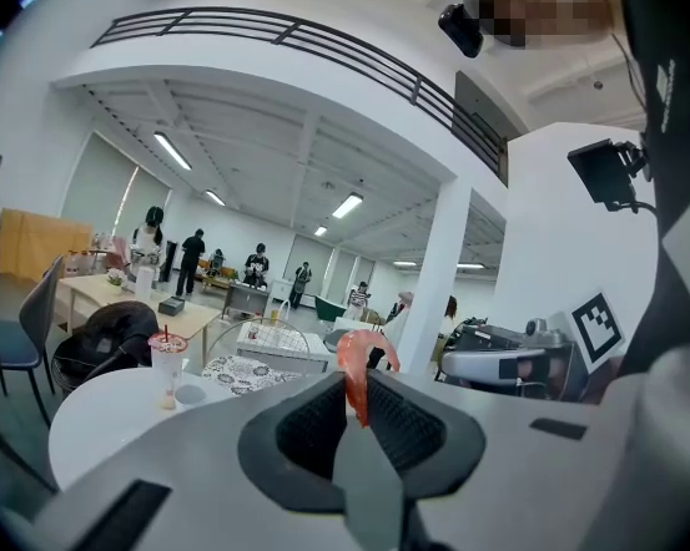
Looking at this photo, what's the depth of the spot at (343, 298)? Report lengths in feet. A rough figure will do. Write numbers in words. sixteen feet
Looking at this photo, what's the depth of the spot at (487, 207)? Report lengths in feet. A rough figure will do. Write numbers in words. six feet
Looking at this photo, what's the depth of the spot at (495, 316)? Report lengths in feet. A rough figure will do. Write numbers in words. six feet
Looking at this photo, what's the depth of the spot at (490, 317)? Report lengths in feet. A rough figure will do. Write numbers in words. six feet
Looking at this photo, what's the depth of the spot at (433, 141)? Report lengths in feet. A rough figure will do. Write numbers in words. five feet
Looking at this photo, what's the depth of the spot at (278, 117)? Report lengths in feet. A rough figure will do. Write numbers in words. five feet
